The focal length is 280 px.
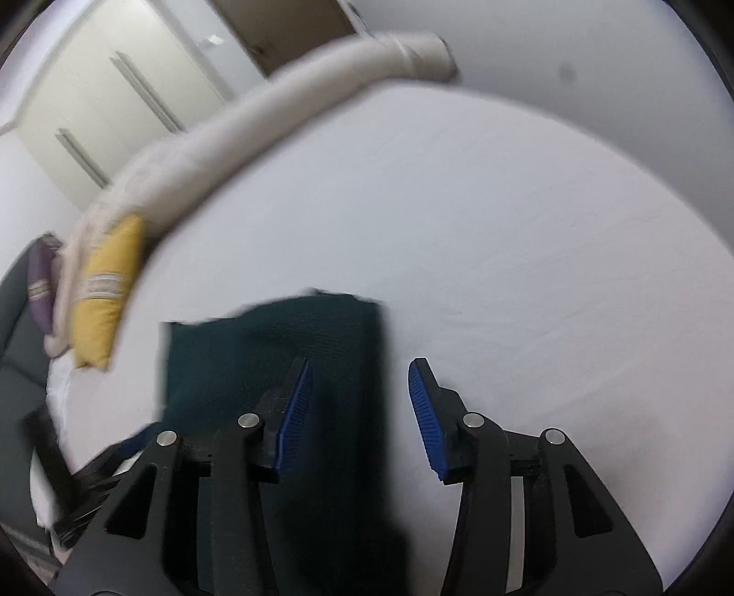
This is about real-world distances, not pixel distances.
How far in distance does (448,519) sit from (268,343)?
135 millimetres

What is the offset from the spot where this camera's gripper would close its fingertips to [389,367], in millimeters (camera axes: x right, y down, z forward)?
(12, 0, 19)

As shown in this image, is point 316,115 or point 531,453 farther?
point 316,115

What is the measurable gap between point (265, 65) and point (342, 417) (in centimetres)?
247.0

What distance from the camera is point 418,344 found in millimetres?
149

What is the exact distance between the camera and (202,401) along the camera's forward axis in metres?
0.15

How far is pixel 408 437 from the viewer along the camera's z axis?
0.405 feet

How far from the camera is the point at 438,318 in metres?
0.15

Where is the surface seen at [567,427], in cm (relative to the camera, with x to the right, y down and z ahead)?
(8.7, 5.5, 8.9)

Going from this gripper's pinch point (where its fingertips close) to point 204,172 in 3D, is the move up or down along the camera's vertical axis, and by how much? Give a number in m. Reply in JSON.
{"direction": "up", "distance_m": 0.360}

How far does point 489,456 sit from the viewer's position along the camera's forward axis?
0.199 ft

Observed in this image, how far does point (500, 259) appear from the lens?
0.15m

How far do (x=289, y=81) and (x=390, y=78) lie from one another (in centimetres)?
23.1

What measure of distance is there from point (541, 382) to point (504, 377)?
0.059ft

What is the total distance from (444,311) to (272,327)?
0.10m

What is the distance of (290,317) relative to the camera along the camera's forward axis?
0.16 meters

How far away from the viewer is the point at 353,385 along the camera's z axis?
0.443 ft

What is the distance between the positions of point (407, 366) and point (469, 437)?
0.07 metres

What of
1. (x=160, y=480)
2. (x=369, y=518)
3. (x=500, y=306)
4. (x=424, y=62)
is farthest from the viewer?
(x=424, y=62)

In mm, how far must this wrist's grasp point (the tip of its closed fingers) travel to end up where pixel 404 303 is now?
57

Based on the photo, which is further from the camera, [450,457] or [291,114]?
[291,114]

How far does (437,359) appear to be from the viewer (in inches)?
5.47

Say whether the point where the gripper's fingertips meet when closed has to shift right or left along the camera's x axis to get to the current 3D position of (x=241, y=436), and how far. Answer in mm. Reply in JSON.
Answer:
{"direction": "left", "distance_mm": 35}

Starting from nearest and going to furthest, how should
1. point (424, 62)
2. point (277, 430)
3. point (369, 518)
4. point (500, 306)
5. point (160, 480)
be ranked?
point (160, 480)
point (277, 430)
point (369, 518)
point (500, 306)
point (424, 62)

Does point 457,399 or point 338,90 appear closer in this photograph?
point 457,399

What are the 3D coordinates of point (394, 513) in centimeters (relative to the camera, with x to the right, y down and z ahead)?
(1.4, 9.9, 10.3)

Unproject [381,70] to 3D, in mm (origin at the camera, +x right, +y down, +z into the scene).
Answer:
(40, -523, 492)
